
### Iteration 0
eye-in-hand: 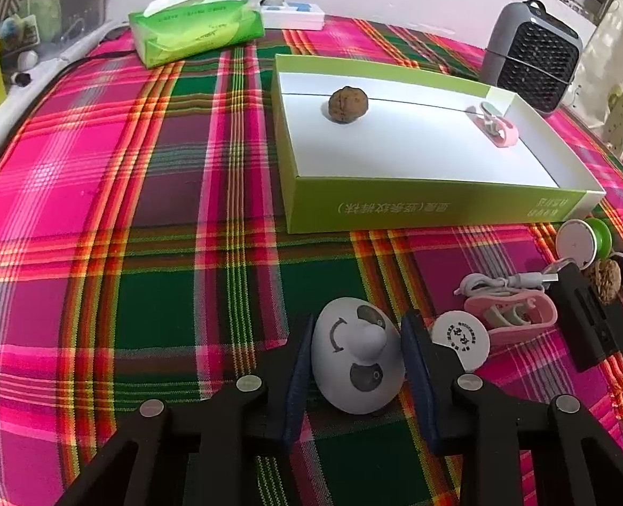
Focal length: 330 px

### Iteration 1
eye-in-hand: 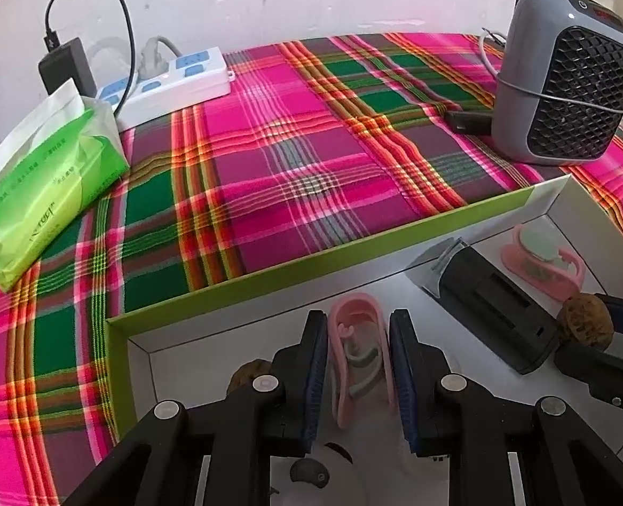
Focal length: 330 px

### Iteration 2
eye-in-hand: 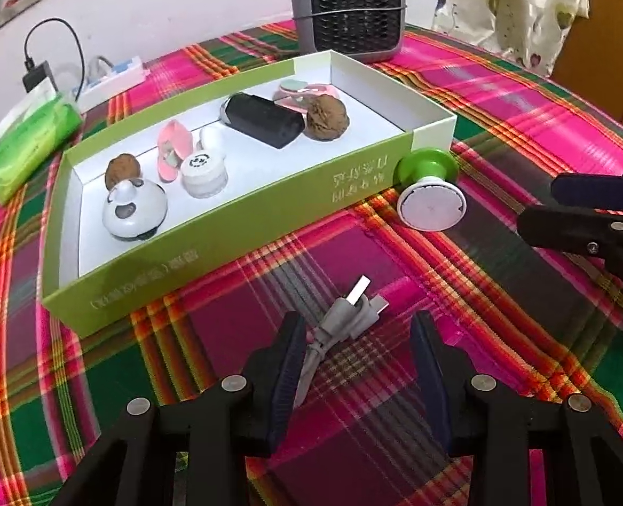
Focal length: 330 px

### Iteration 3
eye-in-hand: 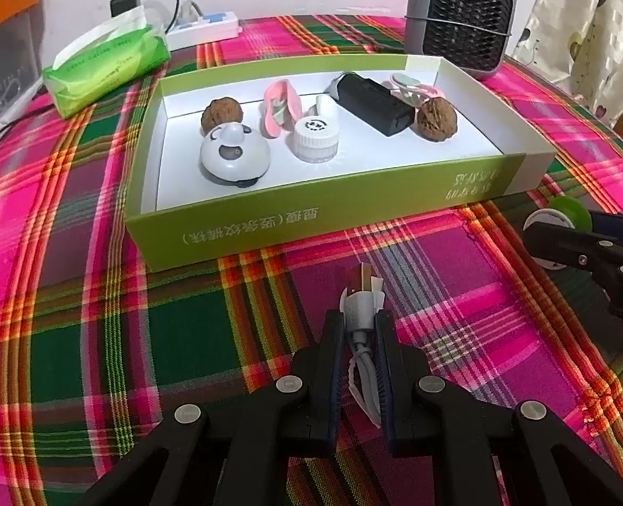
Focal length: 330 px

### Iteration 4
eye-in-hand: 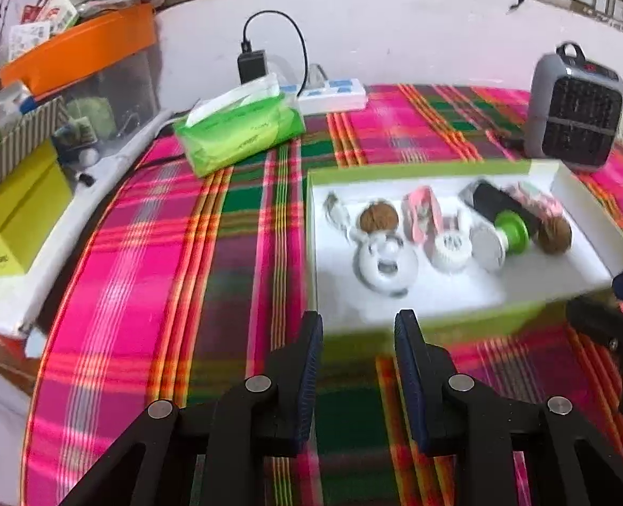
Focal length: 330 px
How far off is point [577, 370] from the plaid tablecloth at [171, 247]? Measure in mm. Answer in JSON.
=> {"result_mm": 317}
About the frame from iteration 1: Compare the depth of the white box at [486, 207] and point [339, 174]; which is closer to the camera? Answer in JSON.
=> {"result": "white box at [486, 207]"}
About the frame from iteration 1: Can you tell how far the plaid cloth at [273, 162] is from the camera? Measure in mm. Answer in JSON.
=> {"result_mm": 203}
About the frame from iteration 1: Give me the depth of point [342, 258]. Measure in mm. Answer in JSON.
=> {"result_mm": 124}
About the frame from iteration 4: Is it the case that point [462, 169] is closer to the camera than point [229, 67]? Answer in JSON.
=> {"result": true}
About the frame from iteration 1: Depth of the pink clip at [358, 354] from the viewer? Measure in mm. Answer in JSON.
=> {"result_mm": 119}
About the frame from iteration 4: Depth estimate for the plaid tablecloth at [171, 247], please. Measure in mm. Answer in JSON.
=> {"result_mm": 265}
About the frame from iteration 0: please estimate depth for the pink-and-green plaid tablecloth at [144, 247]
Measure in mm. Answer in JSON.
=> {"result_mm": 145}
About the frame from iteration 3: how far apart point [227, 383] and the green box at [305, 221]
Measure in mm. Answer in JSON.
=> {"result_mm": 76}
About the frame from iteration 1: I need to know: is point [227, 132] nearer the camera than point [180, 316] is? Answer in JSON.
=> {"result": false}
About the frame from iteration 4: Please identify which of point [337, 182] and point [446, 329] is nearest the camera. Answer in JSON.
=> {"result": "point [446, 329]"}
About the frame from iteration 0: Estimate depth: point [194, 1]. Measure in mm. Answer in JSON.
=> {"result_mm": 252}
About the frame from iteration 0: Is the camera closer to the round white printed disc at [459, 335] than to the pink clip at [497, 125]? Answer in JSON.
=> {"result": true}
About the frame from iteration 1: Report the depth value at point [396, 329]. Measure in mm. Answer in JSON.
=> {"result_mm": 104}
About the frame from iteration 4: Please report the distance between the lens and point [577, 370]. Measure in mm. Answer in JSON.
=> {"result_mm": 146}
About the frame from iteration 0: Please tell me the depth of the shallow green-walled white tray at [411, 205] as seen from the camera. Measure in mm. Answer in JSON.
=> {"result_mm": 153}
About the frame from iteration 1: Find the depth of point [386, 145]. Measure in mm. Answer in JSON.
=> {"result_mm": 210}
